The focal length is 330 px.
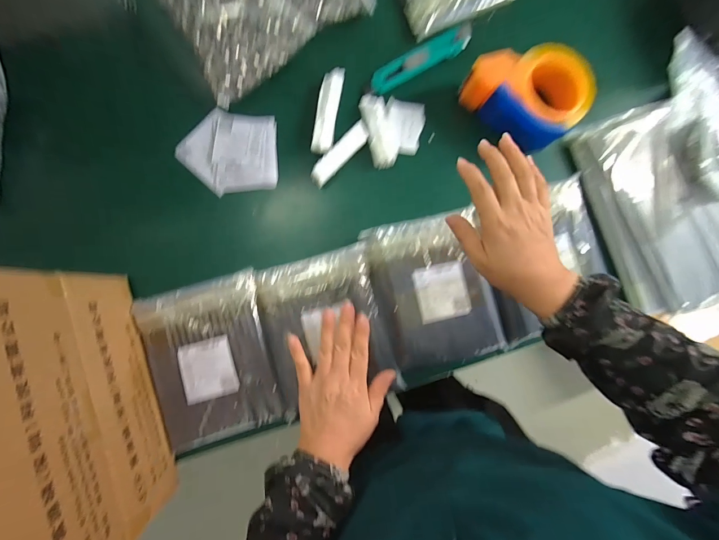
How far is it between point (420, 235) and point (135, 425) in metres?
0.38

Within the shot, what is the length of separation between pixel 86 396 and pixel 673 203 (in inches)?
26.95

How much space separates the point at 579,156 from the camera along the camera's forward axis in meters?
0.45

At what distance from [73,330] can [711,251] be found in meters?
0.74

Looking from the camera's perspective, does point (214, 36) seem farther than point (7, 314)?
Yes

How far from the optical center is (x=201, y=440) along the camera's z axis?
39.5cm

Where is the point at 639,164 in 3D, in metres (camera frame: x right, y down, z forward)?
(0.358, -0.136, 0.427)

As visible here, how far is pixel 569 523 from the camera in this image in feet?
0.64

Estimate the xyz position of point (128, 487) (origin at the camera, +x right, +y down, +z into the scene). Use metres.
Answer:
(-0.222, 0.209, 0.321)

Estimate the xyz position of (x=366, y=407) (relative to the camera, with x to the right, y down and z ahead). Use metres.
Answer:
(0.007, 0.142, 0.345)

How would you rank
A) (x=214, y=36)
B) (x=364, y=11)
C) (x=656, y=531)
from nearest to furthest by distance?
(x=656, y=531)
(x=214, y=36)
(x=364, y=11)

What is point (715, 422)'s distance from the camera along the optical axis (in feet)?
0.76

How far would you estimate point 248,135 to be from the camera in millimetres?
433

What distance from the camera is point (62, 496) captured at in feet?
0.79

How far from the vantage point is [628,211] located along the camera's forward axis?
0.44 meters

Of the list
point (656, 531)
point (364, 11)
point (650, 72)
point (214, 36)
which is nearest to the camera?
point (656, 531)

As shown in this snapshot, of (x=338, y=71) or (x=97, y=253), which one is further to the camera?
(x=97, y=253)

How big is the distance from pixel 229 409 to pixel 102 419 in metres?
0.12

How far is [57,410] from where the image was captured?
258mm

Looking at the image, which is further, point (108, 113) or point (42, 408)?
point (108, 113)

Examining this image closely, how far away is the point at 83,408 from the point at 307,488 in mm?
206

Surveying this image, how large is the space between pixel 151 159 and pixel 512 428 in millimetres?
666

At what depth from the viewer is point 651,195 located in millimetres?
426
